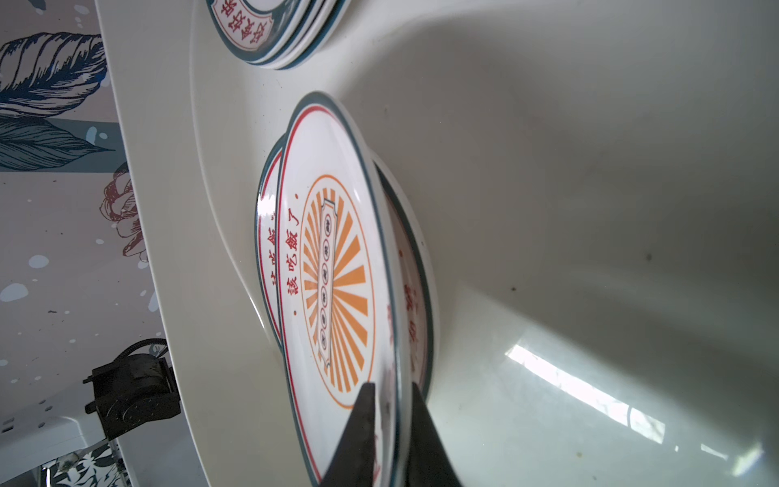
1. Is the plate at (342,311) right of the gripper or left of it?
left
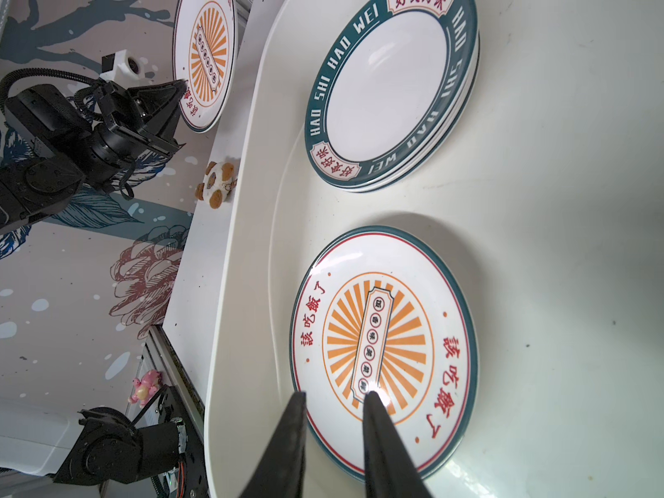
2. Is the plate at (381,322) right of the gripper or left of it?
right
